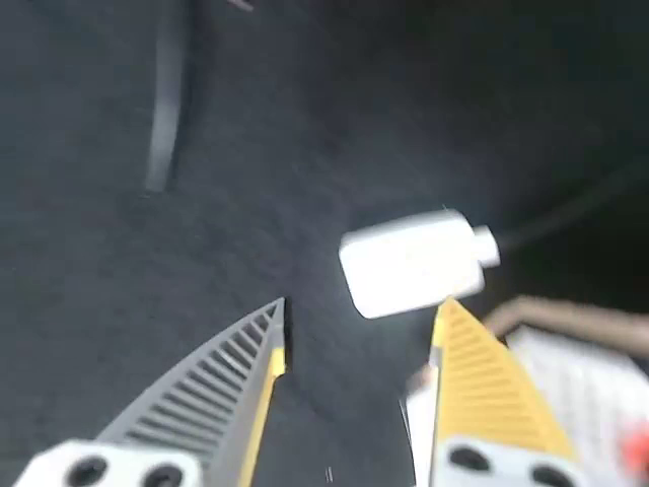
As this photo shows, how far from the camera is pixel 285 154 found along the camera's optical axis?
0.599 ft

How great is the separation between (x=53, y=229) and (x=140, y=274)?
0.138 ft

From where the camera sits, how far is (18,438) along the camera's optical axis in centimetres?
25.0

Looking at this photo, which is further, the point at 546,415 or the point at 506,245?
the point at 506,245

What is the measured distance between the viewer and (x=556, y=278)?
190 mm

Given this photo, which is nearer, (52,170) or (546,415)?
(546,415)

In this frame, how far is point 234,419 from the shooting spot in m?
0.085

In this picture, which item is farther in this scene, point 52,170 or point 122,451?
point 52,170

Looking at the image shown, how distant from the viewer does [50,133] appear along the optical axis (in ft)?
0.620

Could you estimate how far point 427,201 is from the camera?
0.602 ft

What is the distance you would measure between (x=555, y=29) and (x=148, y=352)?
0.706 feet

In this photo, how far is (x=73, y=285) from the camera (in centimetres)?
21.2

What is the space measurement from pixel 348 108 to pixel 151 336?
0.453 feet

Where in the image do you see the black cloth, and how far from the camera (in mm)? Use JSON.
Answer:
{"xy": [304, 122], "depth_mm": 178}

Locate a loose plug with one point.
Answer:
[410,263]

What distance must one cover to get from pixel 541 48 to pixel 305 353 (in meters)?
0.155

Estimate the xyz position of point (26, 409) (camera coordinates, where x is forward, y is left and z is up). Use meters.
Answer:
(0.242, 0.150, -0.090)

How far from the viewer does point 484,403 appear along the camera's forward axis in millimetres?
85

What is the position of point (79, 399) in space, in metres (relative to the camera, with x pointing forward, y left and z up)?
(0.236, 0.119, -0.082)
